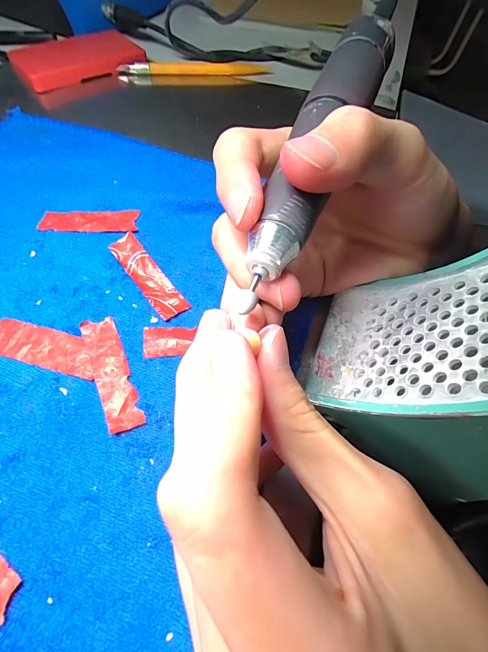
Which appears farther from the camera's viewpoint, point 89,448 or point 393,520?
point 89,448

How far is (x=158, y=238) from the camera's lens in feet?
0.671

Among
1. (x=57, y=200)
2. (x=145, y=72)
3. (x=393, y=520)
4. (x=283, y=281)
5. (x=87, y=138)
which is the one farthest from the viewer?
(x=145, y=72)

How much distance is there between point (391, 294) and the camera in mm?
172

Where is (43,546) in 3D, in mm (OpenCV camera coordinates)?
(-74, 82, 125)

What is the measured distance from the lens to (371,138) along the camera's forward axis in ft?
0.345

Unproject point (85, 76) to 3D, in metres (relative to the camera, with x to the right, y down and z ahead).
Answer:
(-0.142, -0.223, 0.302)

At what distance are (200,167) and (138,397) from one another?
0.170 metres

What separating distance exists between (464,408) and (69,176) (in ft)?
0.849

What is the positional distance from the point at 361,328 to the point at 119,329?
12.4 cm

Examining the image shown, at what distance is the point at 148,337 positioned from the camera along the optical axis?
170 millimetres

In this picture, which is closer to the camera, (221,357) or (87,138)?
(221,357)

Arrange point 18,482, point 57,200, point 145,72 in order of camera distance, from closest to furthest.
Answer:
1. point 18,482
2. point 57,200
3. point 145,72

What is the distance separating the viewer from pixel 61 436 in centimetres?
14.5

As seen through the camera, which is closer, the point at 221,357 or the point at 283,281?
the point at 221,357

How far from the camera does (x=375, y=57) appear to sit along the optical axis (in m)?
0.149

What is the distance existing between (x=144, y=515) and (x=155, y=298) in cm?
10.2

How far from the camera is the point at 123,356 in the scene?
0.537 feet

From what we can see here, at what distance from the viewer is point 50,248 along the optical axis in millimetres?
197

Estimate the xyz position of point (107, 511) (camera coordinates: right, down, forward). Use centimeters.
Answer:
(-5.4, 7.3, 13.2)

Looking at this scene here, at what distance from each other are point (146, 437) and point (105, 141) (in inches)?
8.86

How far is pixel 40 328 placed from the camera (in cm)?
16.8

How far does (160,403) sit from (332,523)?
0.297 feet
